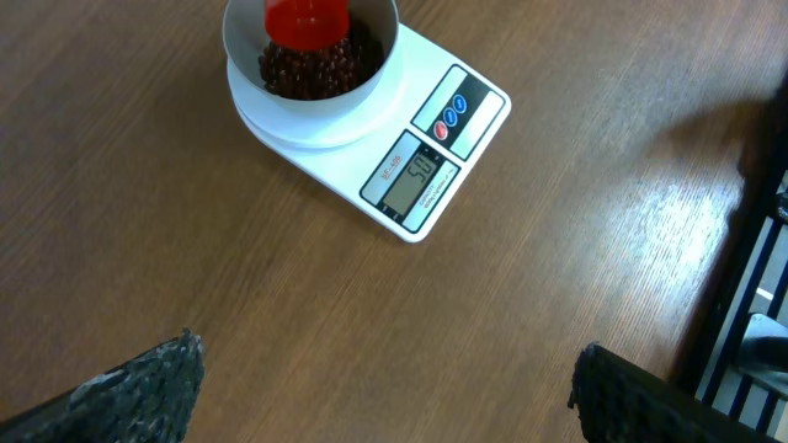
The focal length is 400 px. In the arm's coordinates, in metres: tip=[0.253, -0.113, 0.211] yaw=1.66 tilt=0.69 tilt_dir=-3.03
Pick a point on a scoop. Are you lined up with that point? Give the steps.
Scoop: at (308, 23)
Going straight down, the gripper lands at: (397, 330)
Offset right in the image ≈ -0.060 m
Offset up in the image ≈ 0.198 m
Image right, in the arm's axes = (cos(yaw), sin(yaw)) = (cos(1.66), sin(1.66)) = (-0.089, 0.996)
Image up, in the arm's axes = (-sin(yaw), cos(yaw)) = (-0.996, -0.089)
Move = offset right × image right + offset up × image up = -0.060 × (-0.089, 0.996) + 0.198 × (-0.996, -0.089) = (-0.192, -0.077) m
Target = tip + move = (0.253, -0.113) + (-0.192, -0.077) = (0.061, -0.190) m
Distance to move = √((-0.192)² + (-0.077)²) = 0.207 m
Lined up (within 0.02 m)? 0.207 ≥ 0.02, so no
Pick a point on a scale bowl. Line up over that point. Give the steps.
Scale bowl: at (244, 35)
Going straight down, the gripper lands at: (397, 330)
Offset right in the image ≈ -0.113 m
Offset up in the image ≈ 0.209 m
Image right, in the arm's axes = (cos(yaw), sin(yaw)) = (cos(1.66), sin(1.66)) = (-0.089, 0.996)
Image up, in the arm's axes = (-sin(yaw), cos(yaw)) = (-0.996, -0.089)
Move = offset right × image right + offset up × image up = -0.113 × (-0.089, 0.996) + 0.209 × (-0.996, -0.089) = (-0.198, -0.131) m
Target = tip + move = (0.253, -0.113) + (-0.198, -0.131) = (0.055, -0.244) m
Distance to move = √((-0.198)² + (-0.131)²) = 0.237 m
Already lined up (within 0.02 m)? 0.237 ≥ 0.02, so no
